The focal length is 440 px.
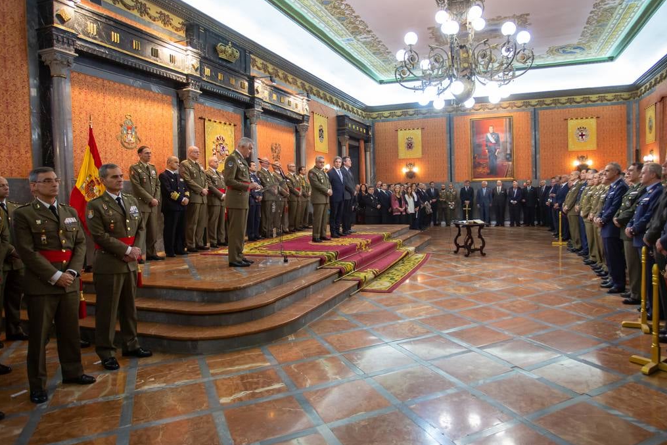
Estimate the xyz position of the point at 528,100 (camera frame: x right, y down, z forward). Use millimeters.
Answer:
(6903, -4297, 14730)

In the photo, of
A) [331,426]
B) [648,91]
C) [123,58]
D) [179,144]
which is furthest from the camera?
[648,91]

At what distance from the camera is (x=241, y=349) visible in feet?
12.6

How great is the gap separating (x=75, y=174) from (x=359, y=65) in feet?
31.0

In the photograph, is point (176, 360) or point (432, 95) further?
point (432, 95)

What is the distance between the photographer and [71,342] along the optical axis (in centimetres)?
322

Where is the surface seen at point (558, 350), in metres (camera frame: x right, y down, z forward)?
(1.80, 1.02, 3.39)

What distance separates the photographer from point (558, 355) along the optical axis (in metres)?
3.29

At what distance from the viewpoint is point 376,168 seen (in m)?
17.1

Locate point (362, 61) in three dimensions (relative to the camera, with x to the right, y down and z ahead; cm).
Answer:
(91, -493, 1312)

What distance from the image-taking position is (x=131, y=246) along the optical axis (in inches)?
142

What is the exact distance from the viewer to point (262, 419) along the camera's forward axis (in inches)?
102

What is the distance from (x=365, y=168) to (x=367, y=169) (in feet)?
0.49

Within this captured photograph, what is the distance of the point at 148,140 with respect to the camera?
23.4 feet

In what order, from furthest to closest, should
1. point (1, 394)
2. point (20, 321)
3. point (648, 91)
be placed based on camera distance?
point (648, 91) → point (20, 321) → point (1, 394)

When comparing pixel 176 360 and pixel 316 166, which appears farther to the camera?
pixel 316 166

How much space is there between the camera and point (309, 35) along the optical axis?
1054 centimetres

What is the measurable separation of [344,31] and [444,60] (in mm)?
4010

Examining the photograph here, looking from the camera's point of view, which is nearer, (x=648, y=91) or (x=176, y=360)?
(x=176, y=360)

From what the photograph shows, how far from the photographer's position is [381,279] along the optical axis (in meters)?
6.43

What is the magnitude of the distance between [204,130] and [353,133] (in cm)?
714

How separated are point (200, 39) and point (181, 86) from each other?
38.8 inches

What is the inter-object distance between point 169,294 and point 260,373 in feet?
5.33
